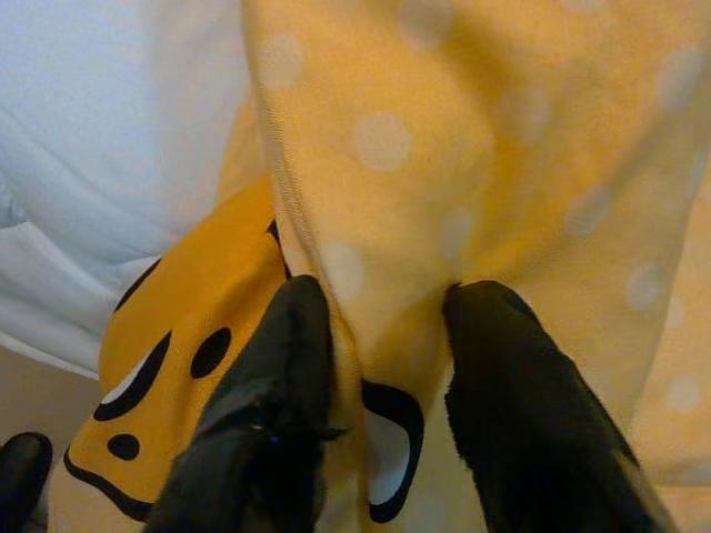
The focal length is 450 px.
Find which of the surface at (639, 281) and the surface at (327, 116) lies farther from the camera.
Answer:
the surface at (639, 281)
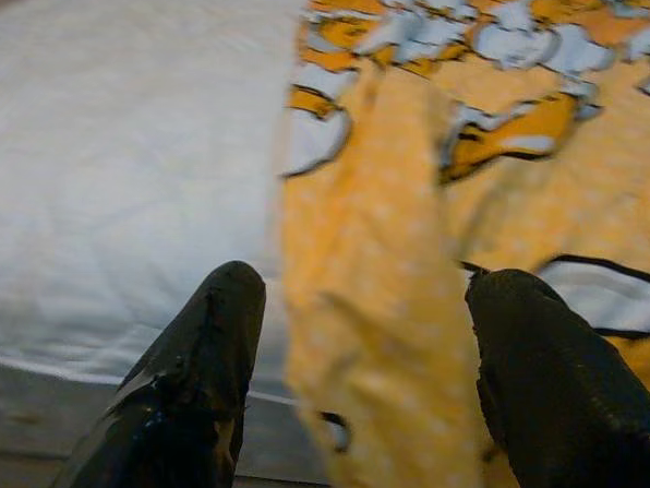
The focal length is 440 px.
Find which of the surface at (409, 461) and the surface at (384, 120) lies farther from the camera.
Answer:
the surface at (384, 120)
